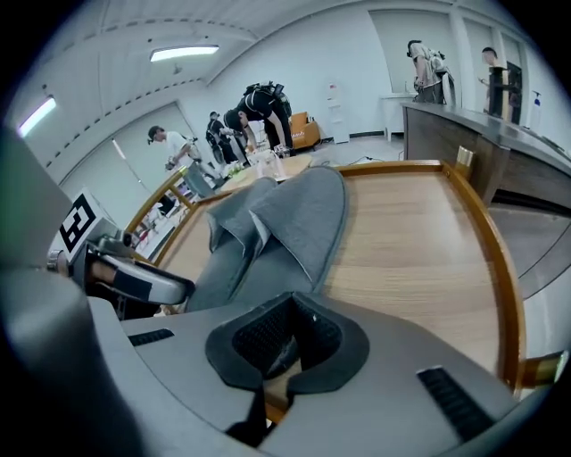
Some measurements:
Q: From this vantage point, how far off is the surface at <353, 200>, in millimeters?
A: 164
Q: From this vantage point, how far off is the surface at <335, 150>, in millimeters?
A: 2131
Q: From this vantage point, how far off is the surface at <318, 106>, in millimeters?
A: 2172
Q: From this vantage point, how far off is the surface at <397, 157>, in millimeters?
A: 1372
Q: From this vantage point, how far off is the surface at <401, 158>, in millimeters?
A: 1327
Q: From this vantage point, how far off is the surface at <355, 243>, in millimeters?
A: 129
